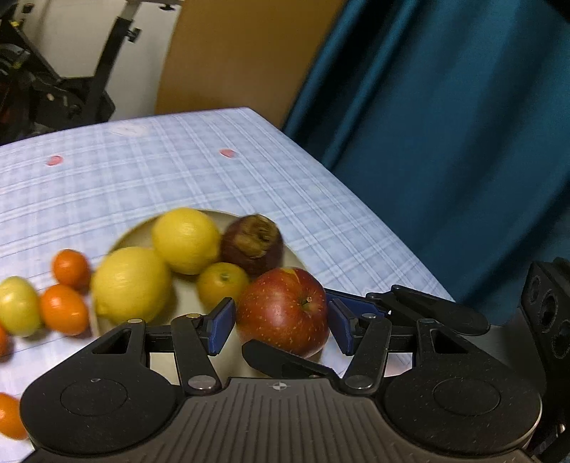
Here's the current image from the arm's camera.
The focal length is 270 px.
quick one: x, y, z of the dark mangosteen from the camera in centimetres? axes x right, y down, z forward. -2.2, 0.6, 19.7
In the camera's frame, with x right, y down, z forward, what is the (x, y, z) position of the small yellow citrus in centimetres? -4.0, 3.2, 17.5
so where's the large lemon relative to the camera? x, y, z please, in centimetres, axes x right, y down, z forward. -9.1, 2.7, 14.1
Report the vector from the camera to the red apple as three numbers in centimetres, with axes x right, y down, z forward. 0.0, 3.5, 12.7
